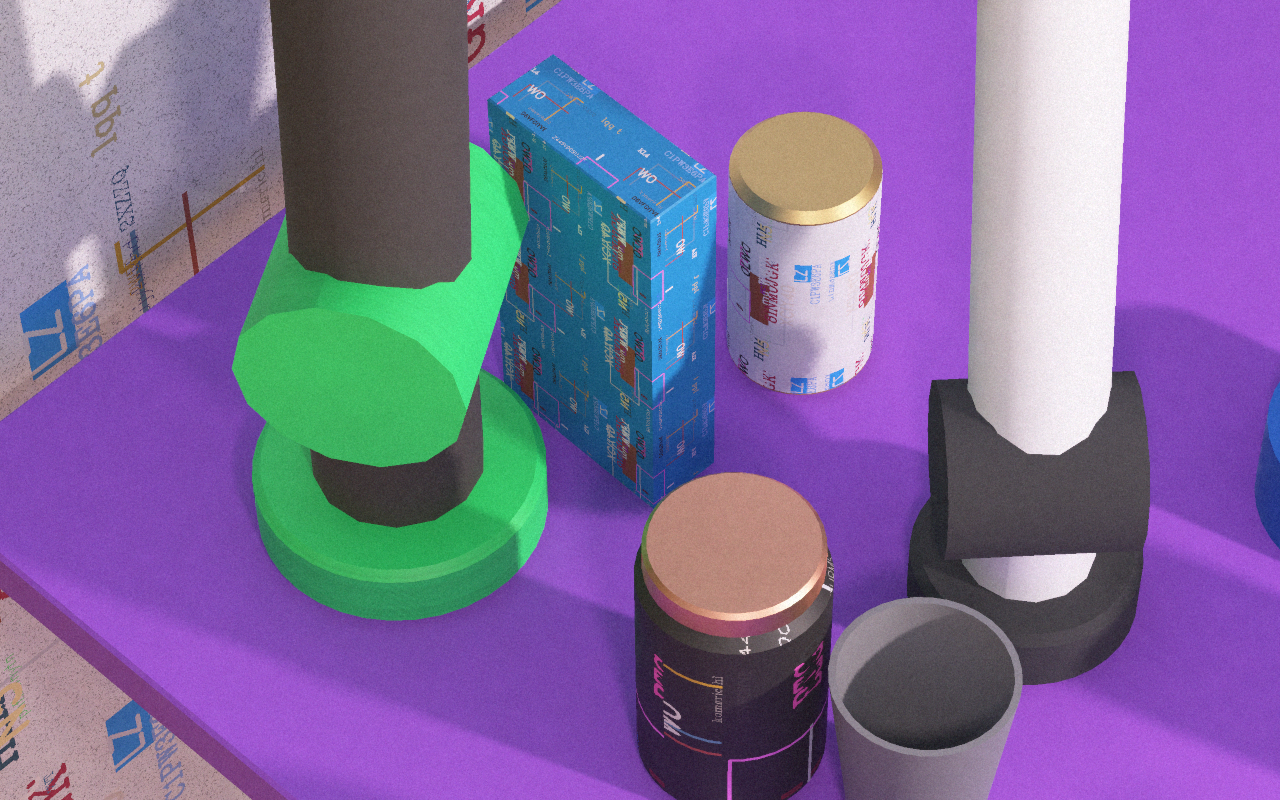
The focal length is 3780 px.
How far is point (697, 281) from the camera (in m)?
1.57
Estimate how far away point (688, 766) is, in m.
1.53
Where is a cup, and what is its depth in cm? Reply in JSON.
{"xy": [922, 701], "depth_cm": 153.8}
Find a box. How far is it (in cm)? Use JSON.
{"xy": [609, 280], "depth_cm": 156.5}
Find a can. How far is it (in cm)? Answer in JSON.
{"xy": [802, 251], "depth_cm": 161.6}
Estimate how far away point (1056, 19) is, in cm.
141.3
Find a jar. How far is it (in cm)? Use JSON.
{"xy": [732, 639], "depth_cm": 146.1}
